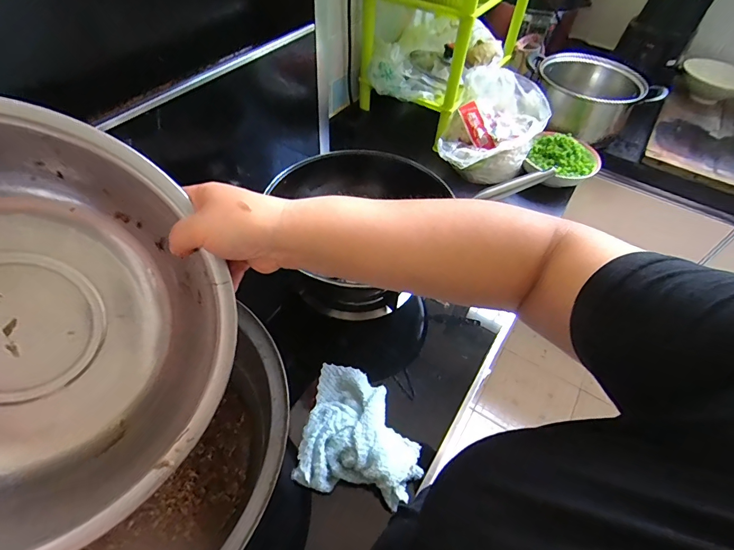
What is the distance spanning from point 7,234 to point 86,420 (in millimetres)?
162

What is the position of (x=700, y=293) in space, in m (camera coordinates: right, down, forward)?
(0.189, 0.011, 0.227)

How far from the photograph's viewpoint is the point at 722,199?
3.190 feet

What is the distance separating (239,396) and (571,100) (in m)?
0.938

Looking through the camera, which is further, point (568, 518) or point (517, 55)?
point (517, 55)

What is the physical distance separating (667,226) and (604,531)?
3.947 feet

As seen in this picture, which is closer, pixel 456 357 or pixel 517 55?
pixel 456 357

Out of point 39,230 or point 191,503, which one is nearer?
point 39,230

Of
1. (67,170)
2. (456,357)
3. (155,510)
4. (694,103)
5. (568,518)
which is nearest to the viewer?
(568,518)

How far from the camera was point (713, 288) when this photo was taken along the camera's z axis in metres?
0.226

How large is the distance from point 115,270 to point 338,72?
79.5 centimetres

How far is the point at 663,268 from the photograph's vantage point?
25.3cm

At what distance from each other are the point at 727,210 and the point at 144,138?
4.399ft

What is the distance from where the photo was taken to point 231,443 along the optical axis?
45.8cm

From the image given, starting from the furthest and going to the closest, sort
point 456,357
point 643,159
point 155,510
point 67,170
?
point 643,159, point 456,357, point 155,510, point 67,170

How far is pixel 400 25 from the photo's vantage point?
3.516ft

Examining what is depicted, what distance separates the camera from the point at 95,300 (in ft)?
1.147

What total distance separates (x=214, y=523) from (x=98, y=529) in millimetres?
176

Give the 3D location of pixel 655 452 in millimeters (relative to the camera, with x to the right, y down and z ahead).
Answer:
(172, 106, 240)

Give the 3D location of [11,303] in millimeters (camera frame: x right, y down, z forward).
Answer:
(-285, 23, 322)

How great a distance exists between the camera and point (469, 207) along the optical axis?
316 millimetres

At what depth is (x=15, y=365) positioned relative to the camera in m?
0.320

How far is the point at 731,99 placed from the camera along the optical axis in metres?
1.133
